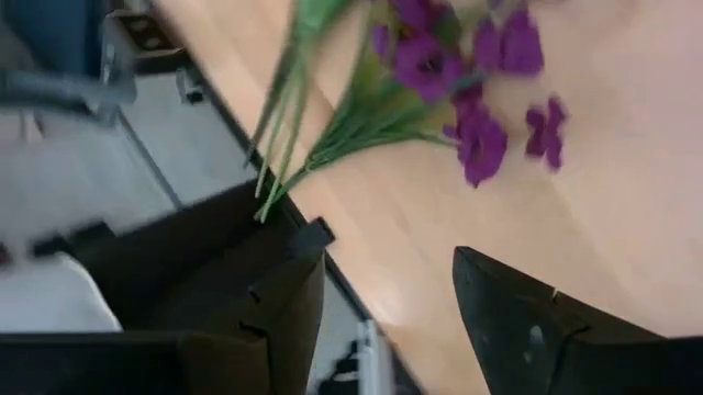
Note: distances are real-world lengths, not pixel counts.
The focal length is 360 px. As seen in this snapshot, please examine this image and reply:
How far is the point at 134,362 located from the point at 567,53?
21.3cm

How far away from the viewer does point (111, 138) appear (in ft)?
6.581

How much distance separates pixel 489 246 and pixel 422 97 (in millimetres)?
112

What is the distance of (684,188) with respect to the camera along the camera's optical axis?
174mm

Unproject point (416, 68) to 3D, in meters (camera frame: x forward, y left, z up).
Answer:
(0.196, -0.035, 0.073)

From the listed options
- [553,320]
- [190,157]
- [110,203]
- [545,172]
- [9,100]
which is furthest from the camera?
[110,203]

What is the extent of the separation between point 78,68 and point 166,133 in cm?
74.7

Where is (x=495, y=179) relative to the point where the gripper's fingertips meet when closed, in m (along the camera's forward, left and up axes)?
(0.113, -0.079, 0.031)

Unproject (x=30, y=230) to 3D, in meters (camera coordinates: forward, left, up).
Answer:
(2.389, 2.196, -0.212)

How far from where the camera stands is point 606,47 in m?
0.169

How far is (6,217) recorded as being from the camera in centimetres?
239.7

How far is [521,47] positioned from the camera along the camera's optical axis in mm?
180

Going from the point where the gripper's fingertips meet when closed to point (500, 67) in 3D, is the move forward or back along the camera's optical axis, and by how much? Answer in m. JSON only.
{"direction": "forward", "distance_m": 0.075}

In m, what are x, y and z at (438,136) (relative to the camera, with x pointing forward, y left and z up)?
(0.226, -0.055, 0.040)

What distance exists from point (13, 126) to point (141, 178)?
124.0 cm

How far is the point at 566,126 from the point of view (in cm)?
19.0

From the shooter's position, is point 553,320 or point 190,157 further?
point 190,157

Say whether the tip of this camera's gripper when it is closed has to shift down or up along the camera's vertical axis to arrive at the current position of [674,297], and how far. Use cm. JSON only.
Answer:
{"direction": "down", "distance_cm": 3.6}

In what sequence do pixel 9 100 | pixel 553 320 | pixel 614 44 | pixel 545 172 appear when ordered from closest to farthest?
1. pixel 553 320
2. pixel 614 44
3. pixel 545 172
4. pixel 9 100

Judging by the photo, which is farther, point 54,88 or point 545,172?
point 54,88

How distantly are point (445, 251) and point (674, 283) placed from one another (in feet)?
0.422

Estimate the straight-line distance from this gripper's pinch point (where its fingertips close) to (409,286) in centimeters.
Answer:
19.4

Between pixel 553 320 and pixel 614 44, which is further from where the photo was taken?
pixel 614 44

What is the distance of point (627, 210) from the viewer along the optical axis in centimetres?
19.1

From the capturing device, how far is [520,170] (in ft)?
0.698

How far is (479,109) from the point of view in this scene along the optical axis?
0.671ft

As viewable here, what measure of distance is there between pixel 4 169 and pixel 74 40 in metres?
2.257
